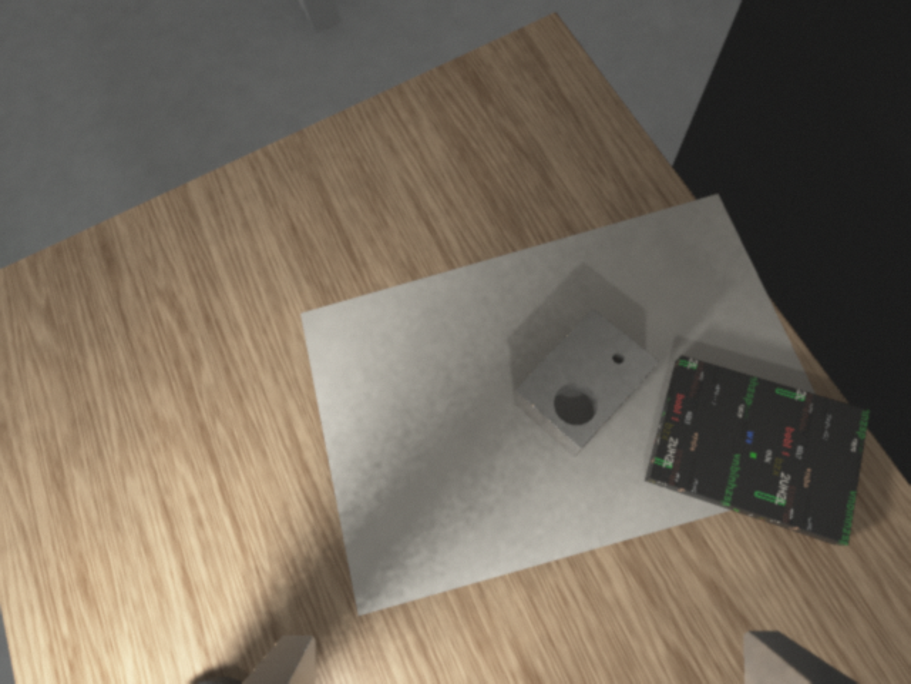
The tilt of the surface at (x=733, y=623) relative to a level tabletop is 0°.
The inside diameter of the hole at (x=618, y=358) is 1.0 centimetres.
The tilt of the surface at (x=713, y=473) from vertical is 90°.
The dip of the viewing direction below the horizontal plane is 71°.
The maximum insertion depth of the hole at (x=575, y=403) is 2.5 centimetres.
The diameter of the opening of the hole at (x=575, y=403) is 3.5 centimetres.
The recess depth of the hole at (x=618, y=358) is 1.9 centimetres.
